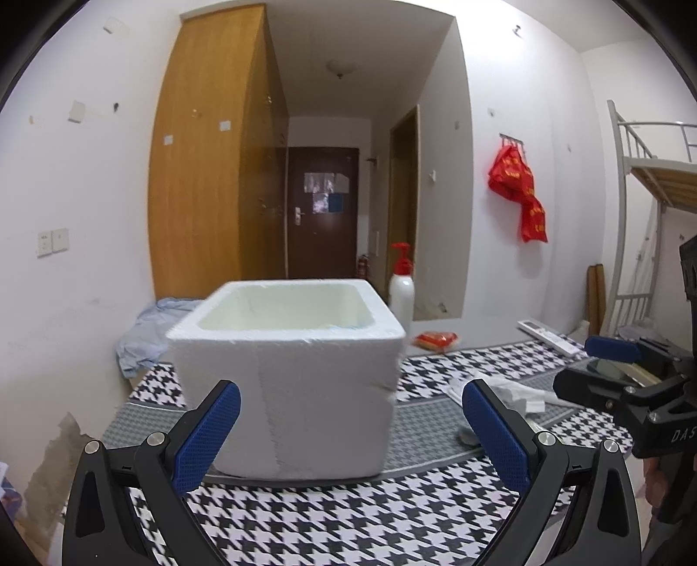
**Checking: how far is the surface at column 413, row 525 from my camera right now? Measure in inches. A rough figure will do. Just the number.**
7

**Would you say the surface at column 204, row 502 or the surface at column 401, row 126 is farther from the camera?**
surface at column 401, row 126

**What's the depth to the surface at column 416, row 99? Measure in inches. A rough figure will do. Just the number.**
71

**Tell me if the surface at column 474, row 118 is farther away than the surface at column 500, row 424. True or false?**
true

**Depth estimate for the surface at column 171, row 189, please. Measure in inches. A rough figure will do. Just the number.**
45

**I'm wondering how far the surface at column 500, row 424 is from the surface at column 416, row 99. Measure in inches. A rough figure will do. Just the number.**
102

